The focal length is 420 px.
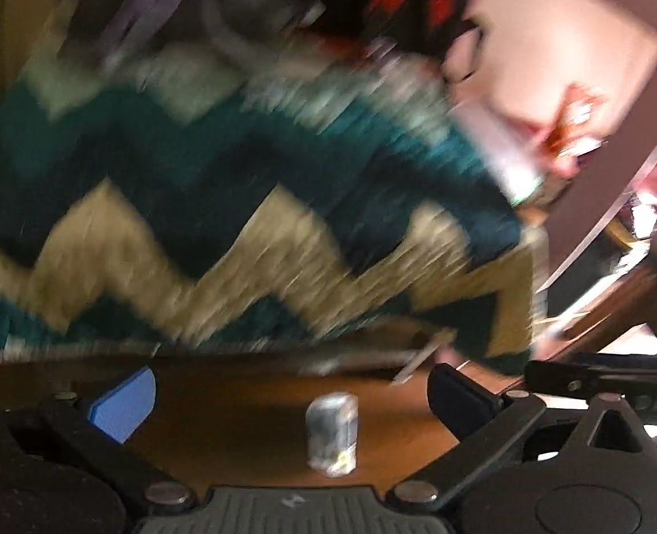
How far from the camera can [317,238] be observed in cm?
35.7

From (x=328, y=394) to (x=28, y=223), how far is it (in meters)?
0.506

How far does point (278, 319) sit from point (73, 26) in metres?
0.435

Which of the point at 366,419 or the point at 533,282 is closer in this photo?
the point at 533,282

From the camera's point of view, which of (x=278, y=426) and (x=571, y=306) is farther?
(x=571, y=306)

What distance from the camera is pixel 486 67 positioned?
82.6 cm

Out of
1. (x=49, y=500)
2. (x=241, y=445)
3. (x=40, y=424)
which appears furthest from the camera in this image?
(x=241, y=445)

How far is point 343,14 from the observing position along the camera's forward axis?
0.549 metres

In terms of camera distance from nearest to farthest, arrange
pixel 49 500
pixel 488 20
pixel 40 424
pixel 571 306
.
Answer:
pixel 49 500, pixel 40 424, pixel 488 20, pixel 571 306

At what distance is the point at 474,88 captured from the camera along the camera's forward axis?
0.862 meters

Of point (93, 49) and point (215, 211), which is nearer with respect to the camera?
point (215, 211)

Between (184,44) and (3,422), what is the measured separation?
52.1 centimetres

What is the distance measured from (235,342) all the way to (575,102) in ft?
2.875

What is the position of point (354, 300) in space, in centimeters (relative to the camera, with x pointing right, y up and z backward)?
(2.6, -3.4, -43.5)

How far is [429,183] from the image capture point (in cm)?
44.3

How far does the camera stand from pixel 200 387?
2.052ft

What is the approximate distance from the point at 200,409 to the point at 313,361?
0.623 ft

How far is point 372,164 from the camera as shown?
0.436 metres

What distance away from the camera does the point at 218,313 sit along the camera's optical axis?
1.262 ft

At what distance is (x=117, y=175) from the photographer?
32.9 centimetres

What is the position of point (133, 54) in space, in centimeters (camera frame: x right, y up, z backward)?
(-23.4, 26.2, -43.5)

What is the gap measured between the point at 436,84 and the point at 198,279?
1.709 ft

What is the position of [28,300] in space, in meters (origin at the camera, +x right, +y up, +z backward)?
(-0.268, -0.031, -0.314)
